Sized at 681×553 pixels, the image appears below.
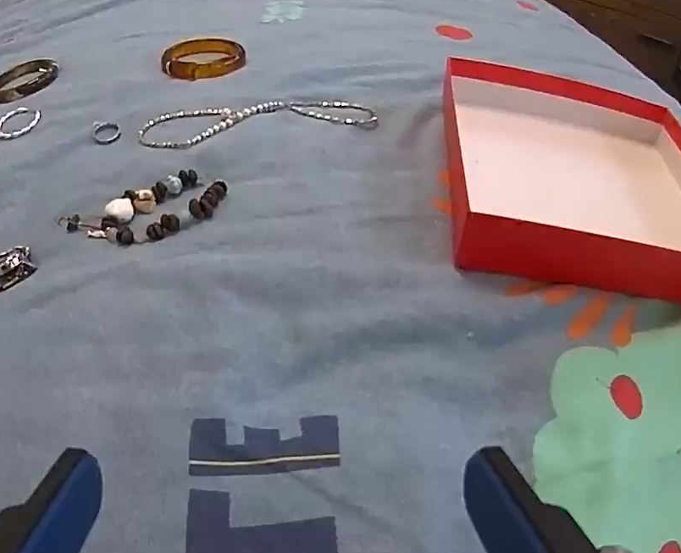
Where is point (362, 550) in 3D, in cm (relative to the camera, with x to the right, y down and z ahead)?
(1.0, 10.0, 17.2)

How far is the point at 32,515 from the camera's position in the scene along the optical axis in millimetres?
73

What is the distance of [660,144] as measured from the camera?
37.5 cm

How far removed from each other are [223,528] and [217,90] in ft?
1.089

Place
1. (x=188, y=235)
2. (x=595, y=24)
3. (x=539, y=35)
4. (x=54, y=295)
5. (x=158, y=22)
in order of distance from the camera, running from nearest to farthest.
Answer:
(x=54, y=295) < (x=188, y=235) < (x=158, y=22) < (x=539, y=35) < (x=595, y=24)

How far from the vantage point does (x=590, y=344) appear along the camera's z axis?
0.243m

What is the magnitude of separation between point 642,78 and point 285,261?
589mm

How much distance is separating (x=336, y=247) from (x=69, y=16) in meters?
0.554

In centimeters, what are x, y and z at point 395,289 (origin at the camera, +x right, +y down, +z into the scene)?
(2.7, 0.6, 25.5)

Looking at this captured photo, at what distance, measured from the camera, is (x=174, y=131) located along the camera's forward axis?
341 millimetres

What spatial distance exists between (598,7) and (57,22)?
1.647 m

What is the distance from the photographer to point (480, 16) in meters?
0.639

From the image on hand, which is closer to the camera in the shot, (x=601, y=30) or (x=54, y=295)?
(x=54, y=295)

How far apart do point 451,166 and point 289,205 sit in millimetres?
110

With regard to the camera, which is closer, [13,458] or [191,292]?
[13,458]

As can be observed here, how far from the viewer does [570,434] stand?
209mm

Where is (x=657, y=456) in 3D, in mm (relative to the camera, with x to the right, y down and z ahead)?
(151, 80, 199)

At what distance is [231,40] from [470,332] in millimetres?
391

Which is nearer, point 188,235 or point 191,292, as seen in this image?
point 191,292

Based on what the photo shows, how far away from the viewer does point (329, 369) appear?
0.223 m

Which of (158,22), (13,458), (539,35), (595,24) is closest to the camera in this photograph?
(13,458)

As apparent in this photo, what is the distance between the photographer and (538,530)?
7.8 cm

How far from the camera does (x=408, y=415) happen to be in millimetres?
211
